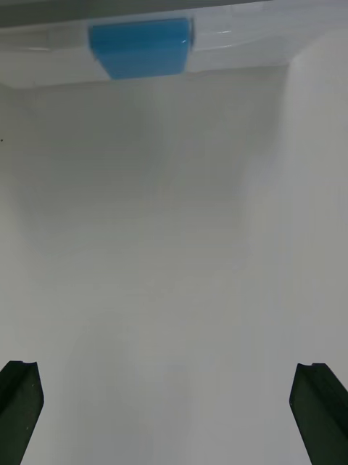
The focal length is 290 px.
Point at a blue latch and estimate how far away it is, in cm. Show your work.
Location: (141, 44)
Edge pixels: (93, 53), (190, 45)
Size in the image = √((190 − 93)² + (53 − 45)²) = 97 px
True size ≈ 4.9 cm
Distance = focal length × true size / size in the image = 290 × 4.9 / 97 = 14.6 cm
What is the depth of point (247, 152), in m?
0.243
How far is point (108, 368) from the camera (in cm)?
27.8
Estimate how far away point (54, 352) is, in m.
0.273
